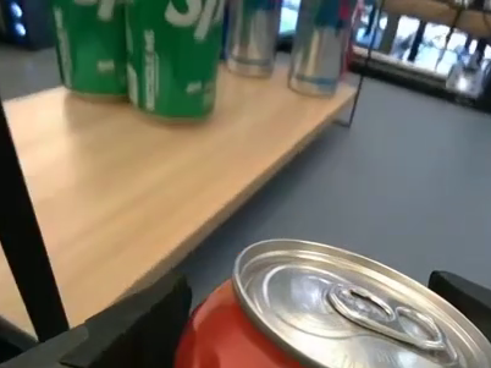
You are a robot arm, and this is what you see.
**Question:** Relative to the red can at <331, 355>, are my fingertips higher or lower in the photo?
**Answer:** Higher

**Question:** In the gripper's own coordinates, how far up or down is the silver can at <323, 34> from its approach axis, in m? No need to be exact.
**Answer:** 0.09 m up

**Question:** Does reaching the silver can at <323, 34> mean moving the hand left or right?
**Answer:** Right

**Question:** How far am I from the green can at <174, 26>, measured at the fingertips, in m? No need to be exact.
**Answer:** 0.21 m

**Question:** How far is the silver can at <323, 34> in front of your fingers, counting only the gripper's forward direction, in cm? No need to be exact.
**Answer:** 29 cm

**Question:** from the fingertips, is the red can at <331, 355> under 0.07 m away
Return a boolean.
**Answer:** True

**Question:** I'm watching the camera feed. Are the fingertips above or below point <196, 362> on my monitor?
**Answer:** Above

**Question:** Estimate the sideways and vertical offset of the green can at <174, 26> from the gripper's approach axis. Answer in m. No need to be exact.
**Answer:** 0.07 m left, then 0.09 m up

